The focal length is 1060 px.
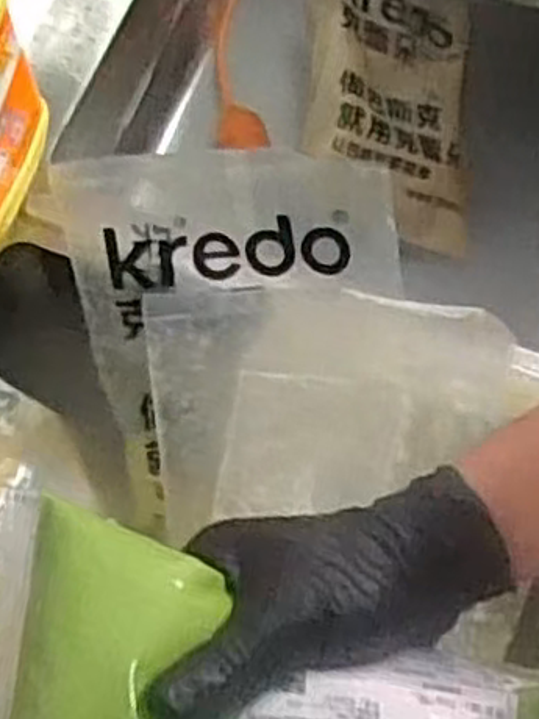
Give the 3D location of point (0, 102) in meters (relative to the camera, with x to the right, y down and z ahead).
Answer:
(-0.153, -0.146, 0.592)

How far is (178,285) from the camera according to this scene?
2.177 feet

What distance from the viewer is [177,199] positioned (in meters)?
0.642

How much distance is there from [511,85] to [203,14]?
291 millimetres

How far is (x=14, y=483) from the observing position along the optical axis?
716 millimetres

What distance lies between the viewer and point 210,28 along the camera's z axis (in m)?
0.919

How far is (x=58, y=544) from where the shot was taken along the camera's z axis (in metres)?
0.371

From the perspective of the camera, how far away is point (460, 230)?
91.1 centimetres

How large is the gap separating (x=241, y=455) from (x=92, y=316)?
0.147 metres

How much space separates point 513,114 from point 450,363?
45.0 centimetres

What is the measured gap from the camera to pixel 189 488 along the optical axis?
2.097ft

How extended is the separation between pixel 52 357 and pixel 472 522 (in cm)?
47.6

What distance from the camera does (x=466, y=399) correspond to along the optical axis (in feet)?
1.982

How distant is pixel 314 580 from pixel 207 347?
0.233 meters

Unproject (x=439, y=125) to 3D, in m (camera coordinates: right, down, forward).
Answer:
(0.148, -0.203, 0.907)

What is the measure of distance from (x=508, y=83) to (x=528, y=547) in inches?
25.89

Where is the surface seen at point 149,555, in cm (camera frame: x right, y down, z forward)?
(-4.3, 7.0, 38.1)

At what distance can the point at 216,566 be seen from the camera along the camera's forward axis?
39.1 centimetres
